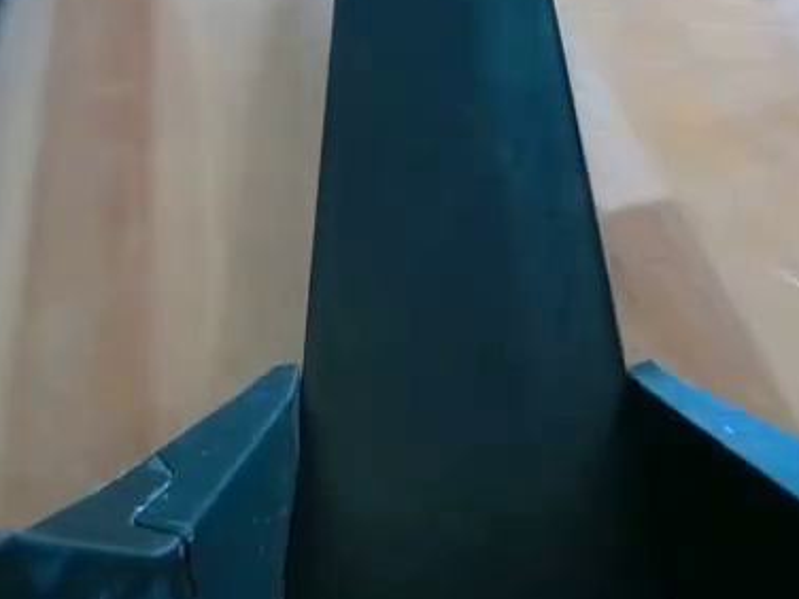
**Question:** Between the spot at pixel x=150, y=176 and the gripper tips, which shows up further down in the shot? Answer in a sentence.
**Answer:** In the shot, the gripper tips appear further down.

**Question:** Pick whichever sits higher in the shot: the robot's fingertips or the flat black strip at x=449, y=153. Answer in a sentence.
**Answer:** The flat black strip at x=449, y=153 is higher in the shot.

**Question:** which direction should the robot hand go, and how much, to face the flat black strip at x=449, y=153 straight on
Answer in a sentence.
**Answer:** It needs 0.4 cm to the left and 3.6 cm up.

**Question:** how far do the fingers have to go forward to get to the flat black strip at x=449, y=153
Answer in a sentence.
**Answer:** The flat black strip at x=449, y=153 is 1.5 cm ahead.

